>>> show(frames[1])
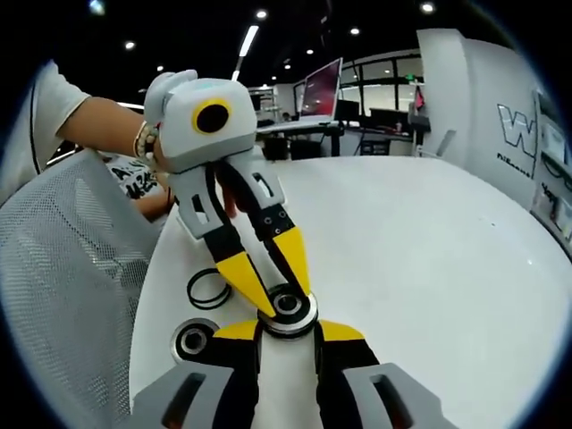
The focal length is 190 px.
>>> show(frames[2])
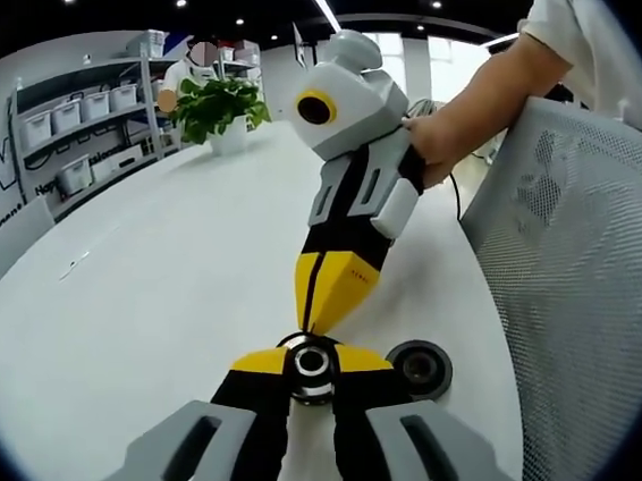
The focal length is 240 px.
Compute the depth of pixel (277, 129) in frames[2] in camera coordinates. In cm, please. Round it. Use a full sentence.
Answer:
The z-distance from the camera to pixel (277, 129) in frames[2] is 122 centimetres.
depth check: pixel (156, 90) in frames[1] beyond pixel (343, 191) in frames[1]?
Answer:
No.
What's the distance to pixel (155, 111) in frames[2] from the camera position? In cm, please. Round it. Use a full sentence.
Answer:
Pixel (155, 111) in frames[2] sits 184 centimetres from the camera.
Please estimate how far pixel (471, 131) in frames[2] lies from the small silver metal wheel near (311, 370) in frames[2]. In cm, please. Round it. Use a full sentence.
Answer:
The direct distance between pixel (471, 131) in frames[2] and the small silver metal wheel near (311, 370) in frames[2] works out to 25 centimetres.
